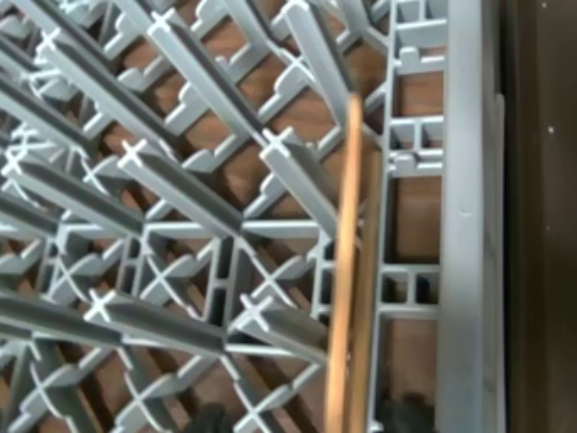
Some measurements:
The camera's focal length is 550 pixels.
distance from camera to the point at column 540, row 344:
0.203 metres.
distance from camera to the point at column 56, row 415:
0.244 metres.
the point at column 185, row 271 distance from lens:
0.251 metres.
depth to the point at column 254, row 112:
0.259 metres.
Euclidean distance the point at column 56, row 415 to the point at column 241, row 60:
0.193 metres.
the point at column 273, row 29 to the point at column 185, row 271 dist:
0.133 metres.
